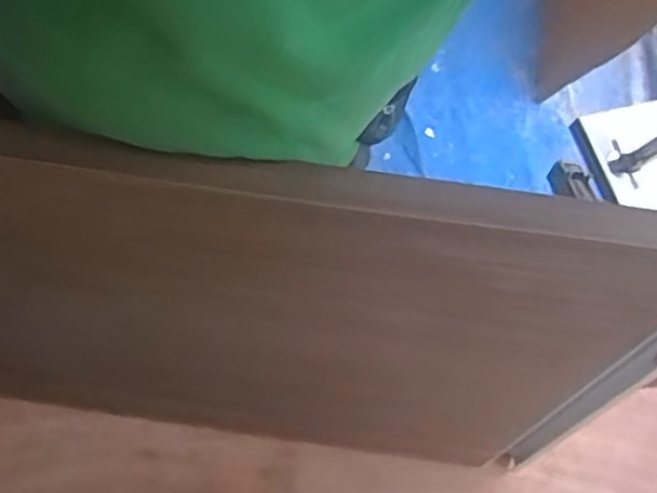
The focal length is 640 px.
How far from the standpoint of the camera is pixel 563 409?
0.554 meters

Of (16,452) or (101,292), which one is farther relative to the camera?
(16,452)

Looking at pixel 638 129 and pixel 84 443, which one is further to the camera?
pixel 638 129

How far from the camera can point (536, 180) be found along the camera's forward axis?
154.7cm

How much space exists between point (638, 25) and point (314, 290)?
4.235ft

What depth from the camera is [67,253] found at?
0.406 meters

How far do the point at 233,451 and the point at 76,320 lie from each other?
23.6cm

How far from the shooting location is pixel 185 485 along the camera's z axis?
1.966 feet

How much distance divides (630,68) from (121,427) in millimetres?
1518

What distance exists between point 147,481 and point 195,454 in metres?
0.053

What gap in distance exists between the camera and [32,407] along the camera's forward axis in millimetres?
577

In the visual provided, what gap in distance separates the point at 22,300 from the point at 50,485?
22.2 cm

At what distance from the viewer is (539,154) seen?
156.6 centimetres

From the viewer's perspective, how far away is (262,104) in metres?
0.297

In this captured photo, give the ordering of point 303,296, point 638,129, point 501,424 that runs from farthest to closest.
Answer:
point 638,129 > point 501,424 > point 303,296

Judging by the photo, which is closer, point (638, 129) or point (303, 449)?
point (303, 449)

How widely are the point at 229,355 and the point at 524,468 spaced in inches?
14.00

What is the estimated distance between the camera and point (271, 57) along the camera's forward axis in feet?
0.869

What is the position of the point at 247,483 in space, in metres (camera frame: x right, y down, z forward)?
(-0.082, 0.231, 0.613)

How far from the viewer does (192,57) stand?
259 mm

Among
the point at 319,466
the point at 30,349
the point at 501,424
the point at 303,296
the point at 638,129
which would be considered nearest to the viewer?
the point at 303,296

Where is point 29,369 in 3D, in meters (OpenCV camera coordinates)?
(-0.244, 0.101, 0.480)

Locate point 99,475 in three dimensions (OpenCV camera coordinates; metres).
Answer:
(-0.220, 0.220, 0.575)
